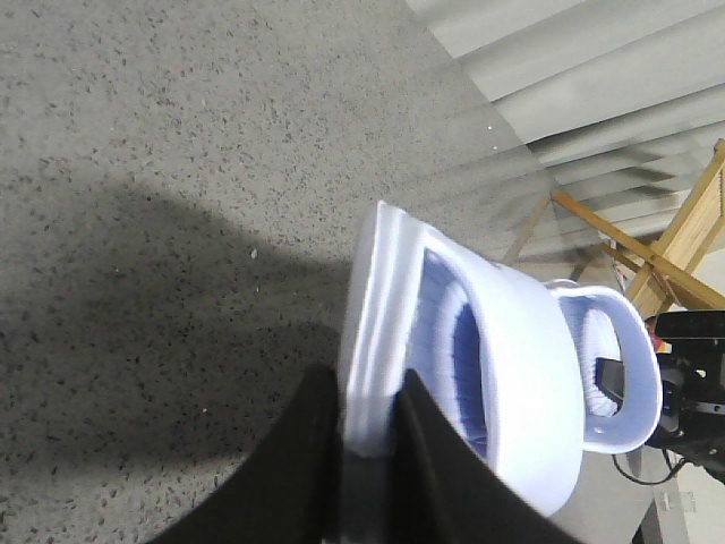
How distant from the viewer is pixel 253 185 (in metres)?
0.294

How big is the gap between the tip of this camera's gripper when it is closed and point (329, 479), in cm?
2.5

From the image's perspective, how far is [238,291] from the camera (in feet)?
0.876

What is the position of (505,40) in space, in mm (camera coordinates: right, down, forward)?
(161, -237, 636)

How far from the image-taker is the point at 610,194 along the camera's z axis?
44.58 inches

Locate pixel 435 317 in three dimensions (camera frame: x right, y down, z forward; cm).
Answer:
(2.5, 2.4, 19.4)

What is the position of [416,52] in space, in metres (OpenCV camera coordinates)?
(0.053, -0.195, 0.557)

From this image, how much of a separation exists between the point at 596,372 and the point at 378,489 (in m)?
0.344

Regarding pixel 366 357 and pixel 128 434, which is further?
pixel 128 434

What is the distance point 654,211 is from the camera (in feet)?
4.057

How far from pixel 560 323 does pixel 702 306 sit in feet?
2.414

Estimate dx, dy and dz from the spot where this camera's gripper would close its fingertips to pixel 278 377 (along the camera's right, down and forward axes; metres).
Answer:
(-0.042, 0.031, 0.162)

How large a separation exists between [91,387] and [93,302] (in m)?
0.030

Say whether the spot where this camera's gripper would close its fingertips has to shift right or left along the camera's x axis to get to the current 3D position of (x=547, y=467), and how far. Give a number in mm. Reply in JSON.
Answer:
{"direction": "right", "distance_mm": 72}

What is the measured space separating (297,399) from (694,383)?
1.452 feet

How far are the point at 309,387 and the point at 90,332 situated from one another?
0.131 m

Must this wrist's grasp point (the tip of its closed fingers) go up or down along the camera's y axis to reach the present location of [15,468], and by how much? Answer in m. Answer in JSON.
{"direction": "down", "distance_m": 0.033}

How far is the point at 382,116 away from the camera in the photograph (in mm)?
454

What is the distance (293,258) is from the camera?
0.310 metres

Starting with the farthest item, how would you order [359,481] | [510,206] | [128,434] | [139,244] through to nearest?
[510,206], [139,244], [128,434], [359,481]

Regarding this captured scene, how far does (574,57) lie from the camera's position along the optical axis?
68.1 cm

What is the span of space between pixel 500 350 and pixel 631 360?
0.253m

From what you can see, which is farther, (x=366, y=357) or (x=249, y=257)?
(x=249, y=257)

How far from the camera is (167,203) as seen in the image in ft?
0.790

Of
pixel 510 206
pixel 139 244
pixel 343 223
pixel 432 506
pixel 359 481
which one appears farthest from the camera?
pixel 510 206

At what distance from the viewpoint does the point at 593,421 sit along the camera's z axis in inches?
14.52

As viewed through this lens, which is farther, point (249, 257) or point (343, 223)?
point (343, 223)
